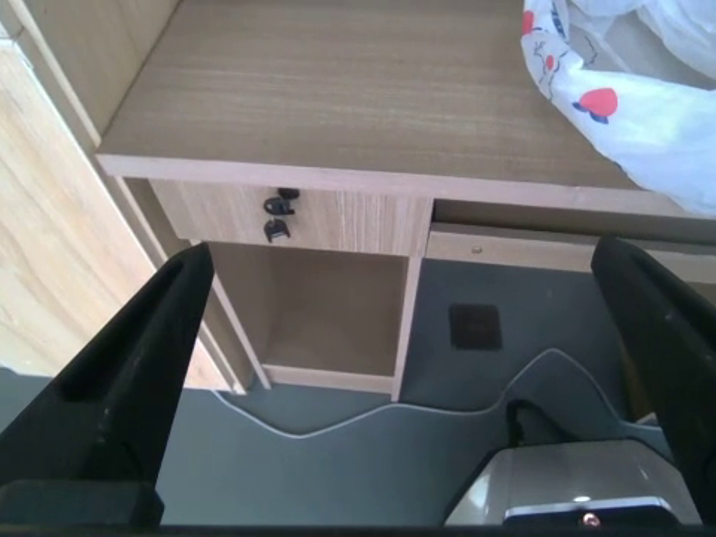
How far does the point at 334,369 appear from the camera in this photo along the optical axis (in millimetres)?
965

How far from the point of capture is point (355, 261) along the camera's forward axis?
3.633 ft

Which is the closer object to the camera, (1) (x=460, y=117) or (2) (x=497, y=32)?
(1) (x=460, y=117)

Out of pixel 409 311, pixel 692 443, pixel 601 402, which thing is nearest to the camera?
pixel 692 443

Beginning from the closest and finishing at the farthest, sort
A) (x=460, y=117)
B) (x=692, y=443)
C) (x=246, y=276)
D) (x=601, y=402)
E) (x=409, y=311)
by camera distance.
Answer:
(x=692, y=443), (x=460, y=117), (x=409, y=311), (x=246, y=276), (x=601, y=402)

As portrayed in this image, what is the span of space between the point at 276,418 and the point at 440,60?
0.780 m

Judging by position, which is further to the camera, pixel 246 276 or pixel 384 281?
pixel 384 281

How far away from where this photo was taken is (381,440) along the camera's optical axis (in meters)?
1.016

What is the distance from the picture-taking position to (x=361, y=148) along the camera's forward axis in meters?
0.468

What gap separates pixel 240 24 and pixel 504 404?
34.17 inches

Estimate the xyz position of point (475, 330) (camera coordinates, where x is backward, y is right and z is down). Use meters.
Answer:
(-1.158, 0.273, 0.145)

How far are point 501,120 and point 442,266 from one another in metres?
0.785

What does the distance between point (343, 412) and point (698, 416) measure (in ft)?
3.286

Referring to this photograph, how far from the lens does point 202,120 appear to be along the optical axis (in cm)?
49.0

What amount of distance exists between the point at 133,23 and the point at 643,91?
481mm

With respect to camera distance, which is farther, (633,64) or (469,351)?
(469,351)

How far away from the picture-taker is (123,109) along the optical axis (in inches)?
19.64

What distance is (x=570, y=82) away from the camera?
37.7 centimetres

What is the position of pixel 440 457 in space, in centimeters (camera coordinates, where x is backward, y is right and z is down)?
(-99.8, 16.7, 38.0)

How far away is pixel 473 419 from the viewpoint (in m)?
1.040

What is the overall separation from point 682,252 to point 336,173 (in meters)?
0.376

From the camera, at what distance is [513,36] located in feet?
1.879

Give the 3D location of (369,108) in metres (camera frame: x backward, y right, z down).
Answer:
(-0.501, 0.012, -0.159)
